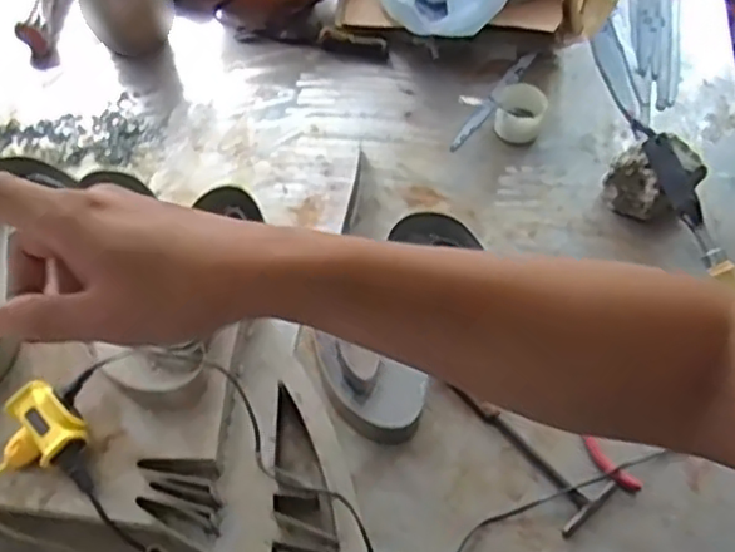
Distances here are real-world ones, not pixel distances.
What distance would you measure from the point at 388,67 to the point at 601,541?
725mm

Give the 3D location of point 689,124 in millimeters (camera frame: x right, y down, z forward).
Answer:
(463, -218, 1092)

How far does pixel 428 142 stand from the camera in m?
1.06

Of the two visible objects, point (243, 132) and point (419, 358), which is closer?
point (419, 358)

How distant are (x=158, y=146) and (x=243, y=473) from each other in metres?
0.48

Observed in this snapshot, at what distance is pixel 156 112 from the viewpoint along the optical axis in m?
1.10

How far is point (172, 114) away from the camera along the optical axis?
1093mm

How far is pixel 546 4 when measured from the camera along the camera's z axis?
1146 millimetres

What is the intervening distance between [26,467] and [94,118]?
50.5 centimetres

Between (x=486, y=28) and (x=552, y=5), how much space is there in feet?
0.37

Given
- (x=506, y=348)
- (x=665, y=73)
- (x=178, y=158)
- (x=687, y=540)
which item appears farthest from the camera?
(x=665, y=73)

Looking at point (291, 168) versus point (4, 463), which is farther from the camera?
point (291, 168)

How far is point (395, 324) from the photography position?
36.9 cm

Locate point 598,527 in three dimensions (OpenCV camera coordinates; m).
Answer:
(0.241, 0.262, 0.791)

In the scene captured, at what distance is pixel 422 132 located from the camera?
1068 millimetres

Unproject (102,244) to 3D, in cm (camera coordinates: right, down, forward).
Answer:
(-11.7, -1.4, 33.5)

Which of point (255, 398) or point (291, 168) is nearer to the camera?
point (255, 398)

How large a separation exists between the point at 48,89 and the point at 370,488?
753mm

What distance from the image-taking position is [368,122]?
1083mm

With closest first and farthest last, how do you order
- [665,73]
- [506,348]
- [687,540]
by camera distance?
1. [506,348]
2. [687,540]
3. [665,73]

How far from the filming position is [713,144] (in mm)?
1085

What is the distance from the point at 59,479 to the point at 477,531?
448 mm

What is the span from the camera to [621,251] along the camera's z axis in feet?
3.24
